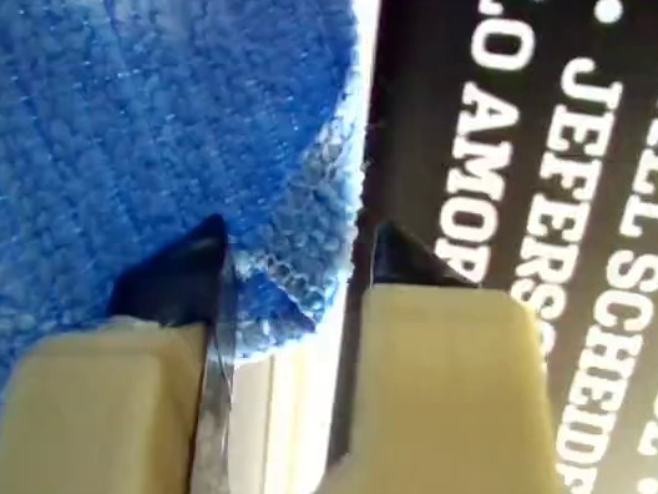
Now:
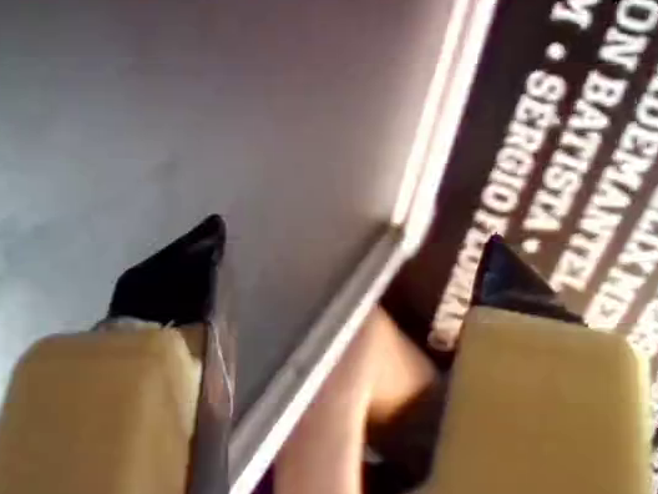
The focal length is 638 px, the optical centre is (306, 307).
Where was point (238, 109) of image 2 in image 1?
out of view
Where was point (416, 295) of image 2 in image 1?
out of view
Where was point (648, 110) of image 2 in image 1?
[564, 444]
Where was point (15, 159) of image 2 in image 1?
out of view
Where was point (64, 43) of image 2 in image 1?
out of view
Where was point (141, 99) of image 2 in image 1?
out of view
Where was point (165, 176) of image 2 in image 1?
out of view
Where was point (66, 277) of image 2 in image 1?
out of view
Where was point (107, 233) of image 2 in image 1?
out of view
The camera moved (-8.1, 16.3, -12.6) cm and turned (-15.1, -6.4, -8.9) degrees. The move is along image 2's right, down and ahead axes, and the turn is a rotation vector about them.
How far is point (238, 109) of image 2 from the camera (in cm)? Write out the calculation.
In image 1: out of view, so can't triangulate
Depth ≈ 28.8 cm
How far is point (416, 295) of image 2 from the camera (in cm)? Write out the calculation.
In image 1: out of view, so can't triangulate
Depth ≈ 69.3 cm
